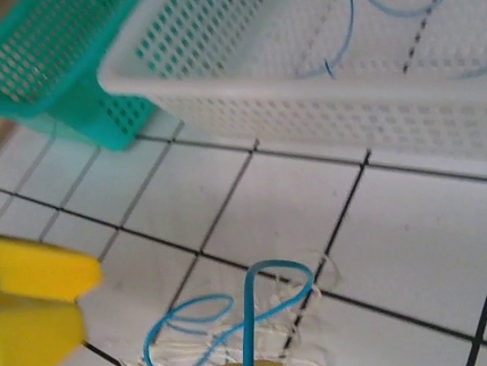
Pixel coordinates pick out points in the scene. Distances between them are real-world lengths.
distance from the spot at pixel (446, 29) to the spot at pixel (73, 334) is roughly 0.349 meters
Along the optical axis, the spot at pixel (234, 216) is offset behind the spot at pixel (73, 334) by 0.202 meters.
In camera coordinates, the spot at pixel (446, 29) has a depth of 0.362 meters.
